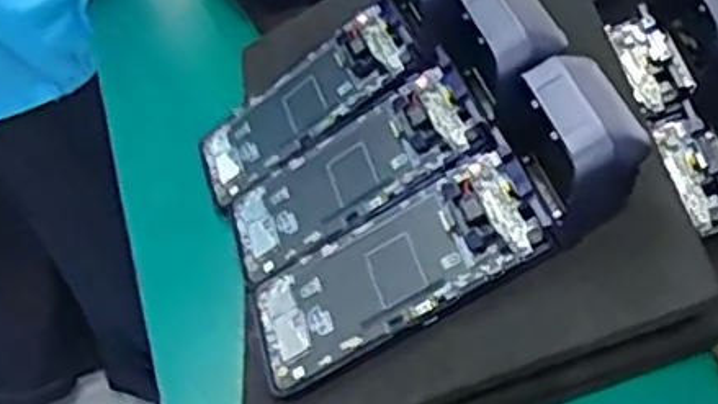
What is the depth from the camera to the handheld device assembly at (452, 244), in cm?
47.3
